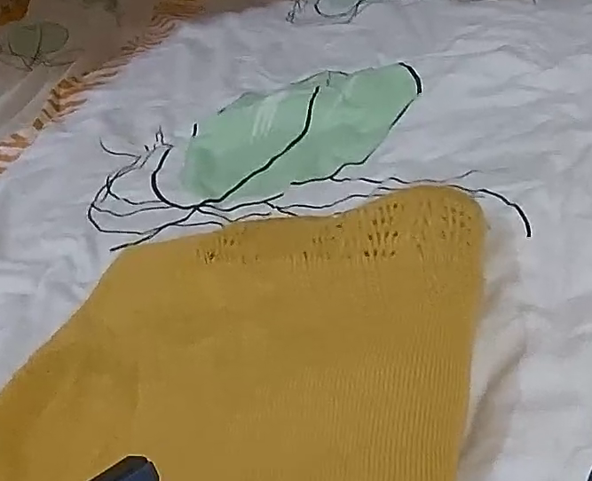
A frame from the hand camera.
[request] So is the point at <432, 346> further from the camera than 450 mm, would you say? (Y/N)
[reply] N
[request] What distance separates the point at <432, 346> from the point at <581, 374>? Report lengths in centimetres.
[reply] 5.7 cm or so.
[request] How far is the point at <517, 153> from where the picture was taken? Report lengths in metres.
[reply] It's roughly 0.387 m from the lens.
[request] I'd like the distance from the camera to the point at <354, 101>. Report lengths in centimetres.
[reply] I'd estimate 53.6 cm.
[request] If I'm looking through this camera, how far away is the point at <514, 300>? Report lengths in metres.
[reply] 0.264 m or so.
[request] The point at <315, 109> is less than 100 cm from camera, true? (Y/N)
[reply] Y
